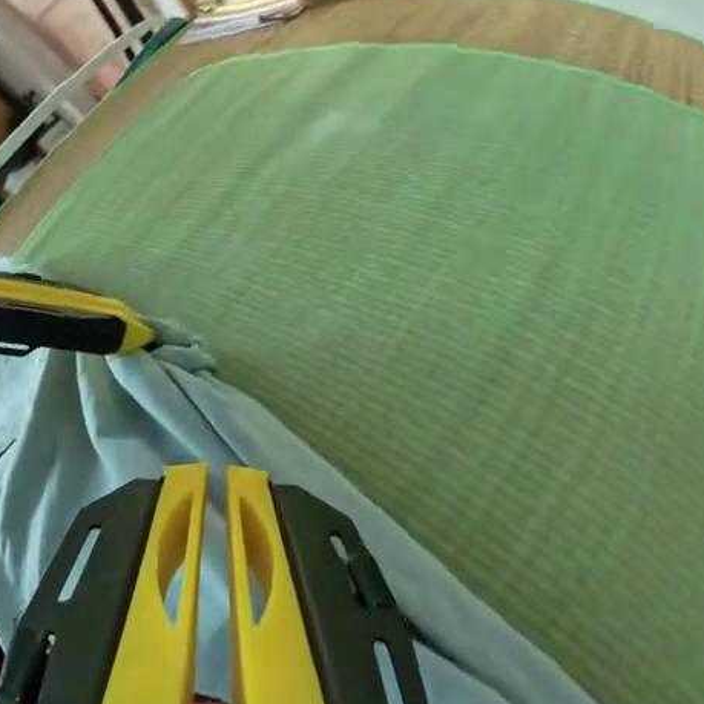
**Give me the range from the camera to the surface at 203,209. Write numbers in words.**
fifty-three centimetres

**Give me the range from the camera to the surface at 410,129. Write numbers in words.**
fifty-one centimetres

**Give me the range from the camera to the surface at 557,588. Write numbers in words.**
twenty-three centimetres

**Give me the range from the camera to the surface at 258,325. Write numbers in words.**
forty centimetres

